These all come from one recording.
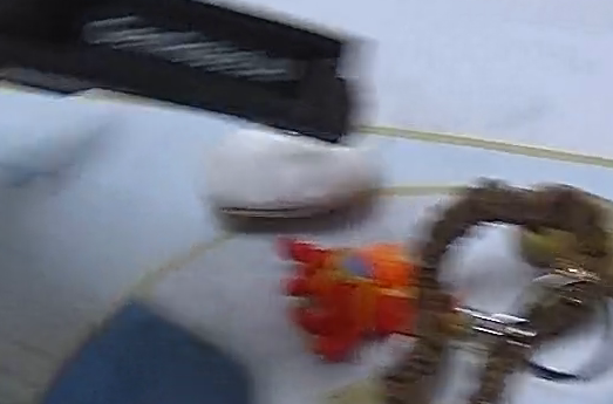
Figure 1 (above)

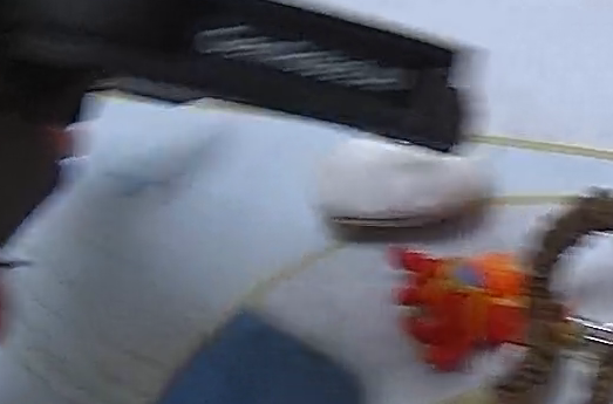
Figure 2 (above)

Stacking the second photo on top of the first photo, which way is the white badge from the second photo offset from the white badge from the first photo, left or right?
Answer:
right
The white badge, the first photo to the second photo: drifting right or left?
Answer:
right
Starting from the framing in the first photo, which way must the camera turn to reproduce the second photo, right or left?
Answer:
left
